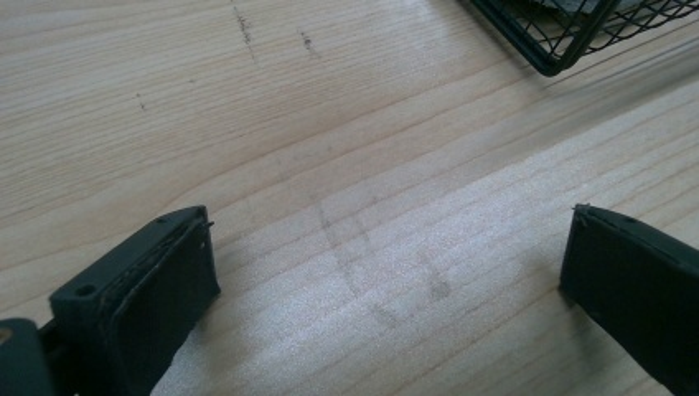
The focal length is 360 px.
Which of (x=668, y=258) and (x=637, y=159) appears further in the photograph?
(x=637, y=159)

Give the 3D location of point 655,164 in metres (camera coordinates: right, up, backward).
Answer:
(0.098, 0.011, -0.114)

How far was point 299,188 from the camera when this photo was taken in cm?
11.0

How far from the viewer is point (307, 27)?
143mm

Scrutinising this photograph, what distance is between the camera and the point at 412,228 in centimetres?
10.4

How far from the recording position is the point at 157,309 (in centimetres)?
6.5

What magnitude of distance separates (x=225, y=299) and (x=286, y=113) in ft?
0.210

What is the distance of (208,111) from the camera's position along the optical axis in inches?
4.89

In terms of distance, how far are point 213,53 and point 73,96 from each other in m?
0.051

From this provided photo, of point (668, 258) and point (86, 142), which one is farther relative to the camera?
point (86, 142)

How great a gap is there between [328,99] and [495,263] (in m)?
0.076

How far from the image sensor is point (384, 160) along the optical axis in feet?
0.376

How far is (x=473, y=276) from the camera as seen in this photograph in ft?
0.322

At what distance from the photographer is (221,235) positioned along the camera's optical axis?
0.341 ft

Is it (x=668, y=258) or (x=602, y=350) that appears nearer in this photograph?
(x=668, y=258)

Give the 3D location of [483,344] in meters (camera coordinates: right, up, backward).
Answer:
(0.034, -0.037, -0.090)

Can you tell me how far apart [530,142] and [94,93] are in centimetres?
15.3

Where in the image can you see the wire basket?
[577,32]
